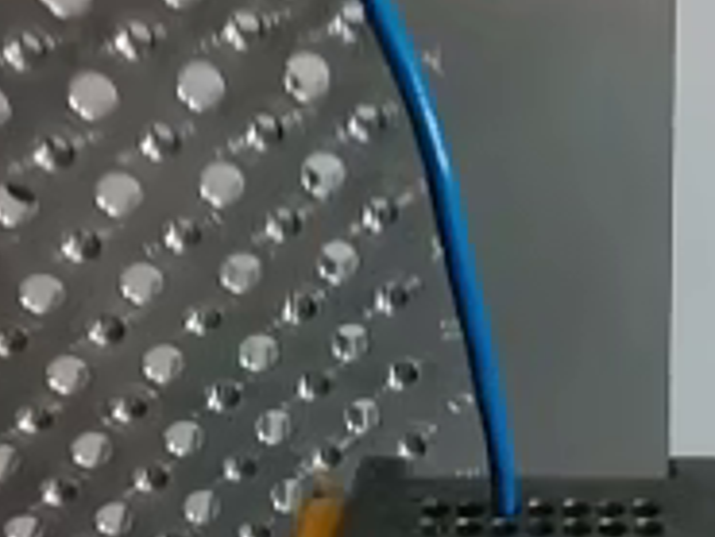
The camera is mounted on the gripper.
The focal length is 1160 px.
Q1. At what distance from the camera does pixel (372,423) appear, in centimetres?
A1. The depth is 26.8cm.

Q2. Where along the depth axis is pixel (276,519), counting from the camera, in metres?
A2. 0.280m from the camera.

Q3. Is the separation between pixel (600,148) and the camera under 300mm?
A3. Yes.

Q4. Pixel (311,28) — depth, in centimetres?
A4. Roughly 22.8cm.

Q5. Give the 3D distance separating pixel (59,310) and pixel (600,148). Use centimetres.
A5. It's about 11.7cm.

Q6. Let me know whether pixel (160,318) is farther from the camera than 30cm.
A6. No.

